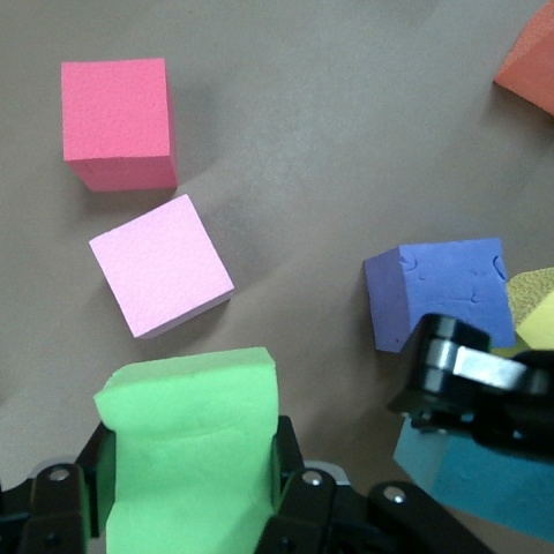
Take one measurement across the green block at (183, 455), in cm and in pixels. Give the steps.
Actual size ~ 4.7 cm
Opposite edges: (117, 460), (270, 449)
Apparent size = sqrt((270 - 117)**2 + (460 - 449)**2) = 153 px
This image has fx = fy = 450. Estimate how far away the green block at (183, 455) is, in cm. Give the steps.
Depth = focal length * actual size / apparent size = 450 * 4.7 / 153 = 13.8 cm
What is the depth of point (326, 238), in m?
0.310
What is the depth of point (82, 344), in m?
0.298
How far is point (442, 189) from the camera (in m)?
0.317
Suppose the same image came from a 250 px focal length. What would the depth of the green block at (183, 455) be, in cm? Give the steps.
Depth = focal length * actual size / apparent size = 250 * 4.7 / 153 = 7.7 cm
